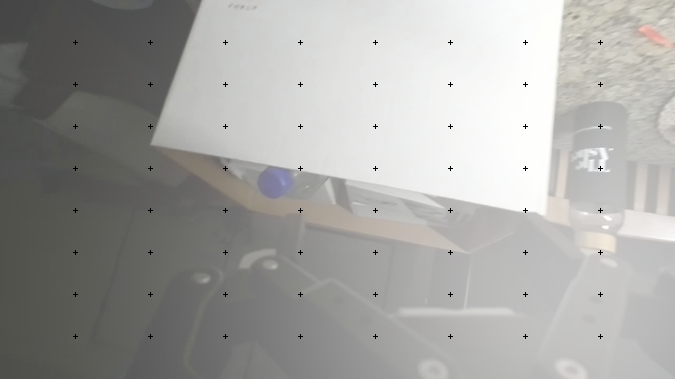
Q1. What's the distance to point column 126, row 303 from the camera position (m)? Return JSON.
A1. {"result_m": 4.11}

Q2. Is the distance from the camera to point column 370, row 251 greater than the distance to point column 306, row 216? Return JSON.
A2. {"result": true}

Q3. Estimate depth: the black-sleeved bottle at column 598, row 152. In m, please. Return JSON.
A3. {"result_m": 0.58}

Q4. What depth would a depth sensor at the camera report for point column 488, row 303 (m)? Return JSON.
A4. {"result_m": 1.55}

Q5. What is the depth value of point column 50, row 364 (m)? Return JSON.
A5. {"result_m": 3.90}

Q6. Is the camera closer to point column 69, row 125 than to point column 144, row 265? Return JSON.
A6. {"result": true}

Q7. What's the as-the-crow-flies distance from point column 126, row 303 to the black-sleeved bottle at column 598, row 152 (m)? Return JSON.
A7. {"result_m": 4.59}

